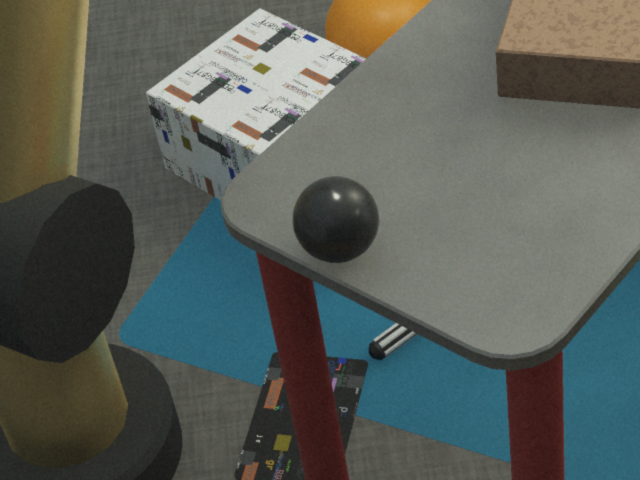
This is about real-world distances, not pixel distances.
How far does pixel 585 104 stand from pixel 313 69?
339 millimetres

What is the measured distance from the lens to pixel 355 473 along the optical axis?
774 millimetres

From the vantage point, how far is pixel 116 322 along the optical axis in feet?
2.848

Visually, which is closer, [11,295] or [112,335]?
[11,295]

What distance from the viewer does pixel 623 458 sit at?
760mm

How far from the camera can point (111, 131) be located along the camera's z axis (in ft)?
3.242

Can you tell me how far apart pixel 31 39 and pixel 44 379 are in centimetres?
16.9

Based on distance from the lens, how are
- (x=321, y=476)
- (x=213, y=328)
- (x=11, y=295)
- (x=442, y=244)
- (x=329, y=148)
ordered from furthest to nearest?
1. (x=213, y=328)
2. (x=321, y=476)
3. (x=11, y=295)
4. (x=329, y=148)
5. (x=442, y=244)

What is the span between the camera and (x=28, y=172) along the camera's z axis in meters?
0.648

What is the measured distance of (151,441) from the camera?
0.760 m

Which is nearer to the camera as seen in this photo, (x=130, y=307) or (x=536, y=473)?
(x=536, y=473)

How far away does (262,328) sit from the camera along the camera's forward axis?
85.1cm

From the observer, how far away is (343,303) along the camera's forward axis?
0.857m

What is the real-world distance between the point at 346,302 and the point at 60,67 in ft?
0.893

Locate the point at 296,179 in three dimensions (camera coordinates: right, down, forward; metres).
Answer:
(-0.009, -0.023, 0.578)

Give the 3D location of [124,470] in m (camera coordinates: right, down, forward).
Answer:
(-0.096, 0.114, 0.749)

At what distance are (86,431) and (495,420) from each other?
0.209m

